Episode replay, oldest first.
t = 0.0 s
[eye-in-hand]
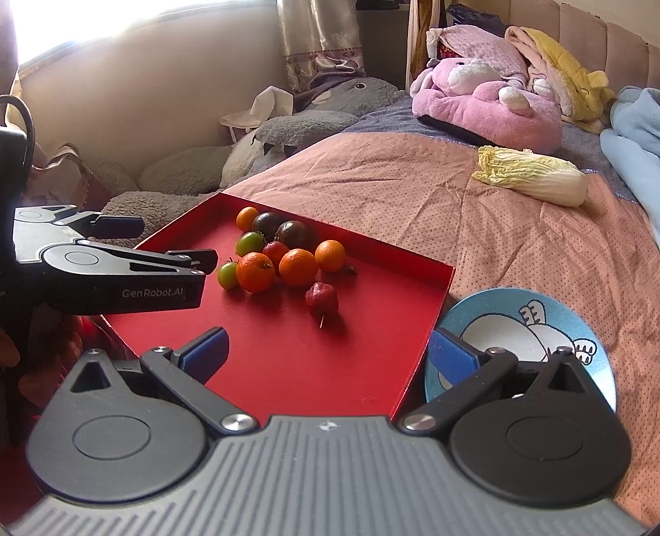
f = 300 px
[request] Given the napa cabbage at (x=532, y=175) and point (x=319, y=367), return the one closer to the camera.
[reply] point (x=319, y=367)
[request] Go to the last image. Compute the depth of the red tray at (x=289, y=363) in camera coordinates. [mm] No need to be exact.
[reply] approximately 255 millimeters
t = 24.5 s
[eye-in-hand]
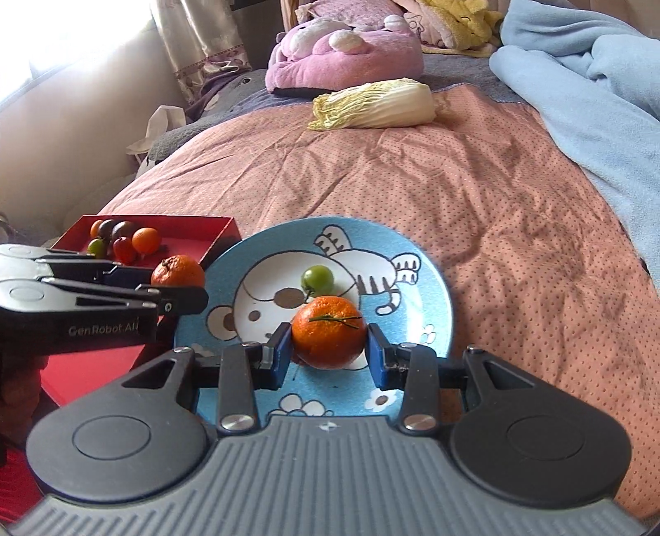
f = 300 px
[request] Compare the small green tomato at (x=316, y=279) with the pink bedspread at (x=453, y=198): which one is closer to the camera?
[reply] the small green tomato
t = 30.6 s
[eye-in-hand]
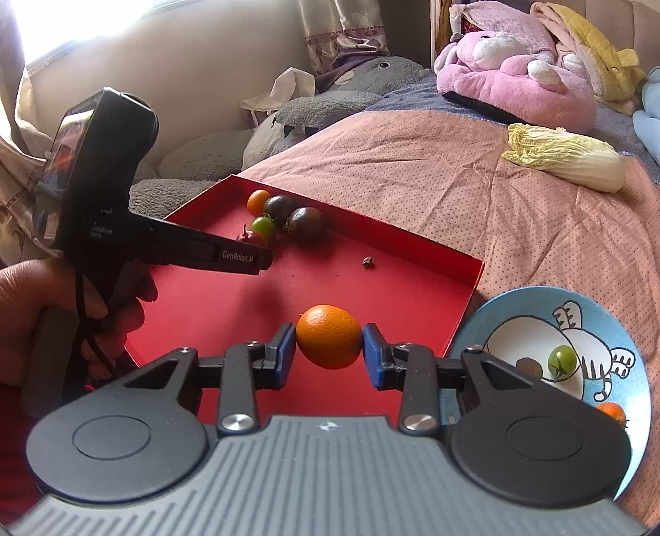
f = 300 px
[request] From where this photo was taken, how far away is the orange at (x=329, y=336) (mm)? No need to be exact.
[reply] approximately 129 millimeters
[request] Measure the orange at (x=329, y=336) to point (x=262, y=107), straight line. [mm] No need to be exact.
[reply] approximately 1294 millimeters
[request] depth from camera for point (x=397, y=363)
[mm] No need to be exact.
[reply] approximately 101 millimeters
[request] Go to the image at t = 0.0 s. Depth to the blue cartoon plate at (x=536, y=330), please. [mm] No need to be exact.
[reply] approximately 260 millimeters
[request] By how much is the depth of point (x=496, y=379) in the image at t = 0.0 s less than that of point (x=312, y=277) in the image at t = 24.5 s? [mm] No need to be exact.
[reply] 168 millimeters
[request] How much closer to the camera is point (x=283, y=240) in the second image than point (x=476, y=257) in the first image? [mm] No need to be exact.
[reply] 57 millimeters
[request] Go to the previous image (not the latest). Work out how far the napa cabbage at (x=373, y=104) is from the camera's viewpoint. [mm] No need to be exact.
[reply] approximately 420 millimeters
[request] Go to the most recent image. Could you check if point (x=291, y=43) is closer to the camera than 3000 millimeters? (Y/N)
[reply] Y
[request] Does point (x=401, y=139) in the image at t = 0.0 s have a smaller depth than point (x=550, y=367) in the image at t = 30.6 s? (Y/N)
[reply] N
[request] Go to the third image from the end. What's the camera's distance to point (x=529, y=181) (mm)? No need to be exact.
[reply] approximately 416 millimeters
